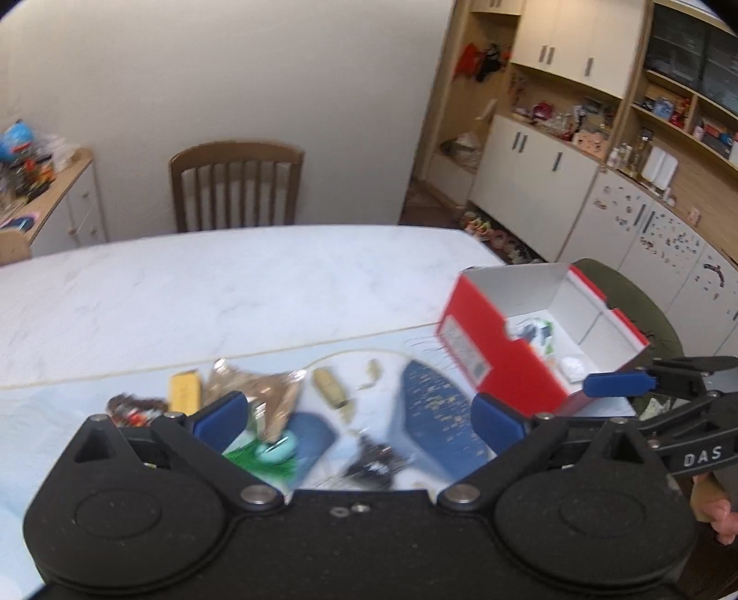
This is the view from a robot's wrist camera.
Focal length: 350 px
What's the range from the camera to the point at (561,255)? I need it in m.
2.006 metres
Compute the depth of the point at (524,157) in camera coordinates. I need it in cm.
209.2 centimetres
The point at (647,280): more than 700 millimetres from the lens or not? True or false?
true
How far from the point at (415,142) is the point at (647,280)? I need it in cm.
149.9 centimetres
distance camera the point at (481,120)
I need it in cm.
238.6 centimetres
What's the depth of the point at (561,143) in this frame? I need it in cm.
178.7 centimetres
